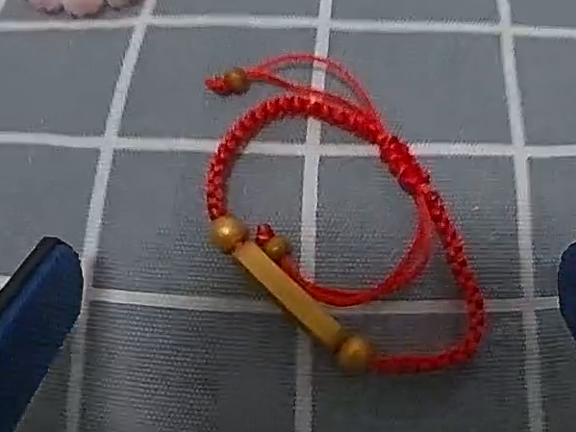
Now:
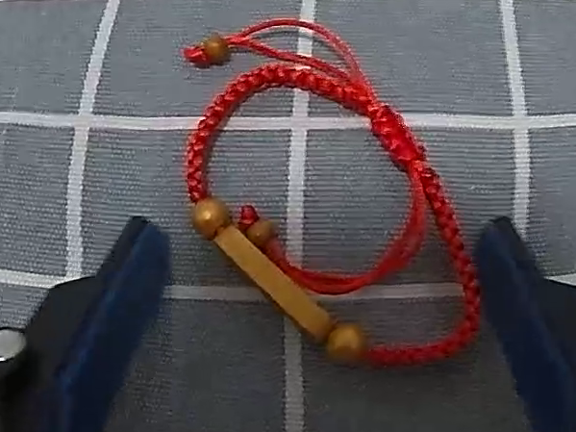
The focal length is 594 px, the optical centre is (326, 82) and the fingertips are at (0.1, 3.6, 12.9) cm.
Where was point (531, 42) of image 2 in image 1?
[530, 77]
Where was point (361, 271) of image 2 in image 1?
[370, 287]
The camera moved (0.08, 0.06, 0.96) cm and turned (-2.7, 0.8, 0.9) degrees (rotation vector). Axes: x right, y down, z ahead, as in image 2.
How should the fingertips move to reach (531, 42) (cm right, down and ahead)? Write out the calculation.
Match in image 1: (530, 77)
Lens distortion: small
Corrected for the turn = (530, 77) rotated by (2.7, -0.8, -0.9) degrees = (521, 46)
Parallax in x = 521 - 531 = -10 px
Pixels from centre = 521 - 326 = 195 px
Depth = (focal length · move right - pixels from centre · move ahead) / parallax = (594 · 0.08 - 195 · 0.96) / (-10) = (47.52 - 187.2) / (-10) = -139.68 / (-10) = 14.0 cm
Right of the camera ≈ 5.0 cm
Down from the camera ≈ -1.0 cm
Offset = (right, down, depth) - fingertips = (5.0, -1.0, 14.0) - (0.1, 3.6, 12.9) = (4.9, -4.6, 1.1) cm
Between the fingers? no
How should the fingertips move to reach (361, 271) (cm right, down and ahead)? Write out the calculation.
Match in image 1: (370, 287)
Lens distortion: too large to triangulate
Depth by eye ≈ 11.2 cm
Right of the camera = (x - centre x) · depth / focal length = (361 - 326) · 11.2 / 594 = 0.7 cm
Down from the camera = (y - centre y) · depth / focal length = (271 - 82) · 11.2 / 594 = 3.6 cm
Offset = (right, down, depth) - fingertips = (0.7, 3.6, 11.2) - (0.1, 3.6, 12.9) = (0.6, 0.0, -1.7) cm
Between the fingers? yes
